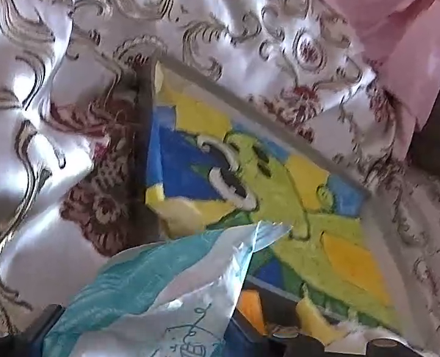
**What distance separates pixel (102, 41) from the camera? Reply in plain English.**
0.424 m from the camera.

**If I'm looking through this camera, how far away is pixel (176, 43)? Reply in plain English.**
That's 0.481 m.

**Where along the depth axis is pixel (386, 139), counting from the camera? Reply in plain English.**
It's roughly 0.753 m from the lens.

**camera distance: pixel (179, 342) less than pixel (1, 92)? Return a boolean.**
True

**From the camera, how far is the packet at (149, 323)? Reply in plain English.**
Maybe 0.108 m.

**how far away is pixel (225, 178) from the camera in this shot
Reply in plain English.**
Somewhere near 0.422 m.

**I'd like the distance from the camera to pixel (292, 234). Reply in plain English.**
The camera is 0.438 m from pixel (292, 234).

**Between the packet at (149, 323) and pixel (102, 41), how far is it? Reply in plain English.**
I'd say 0.372 m.

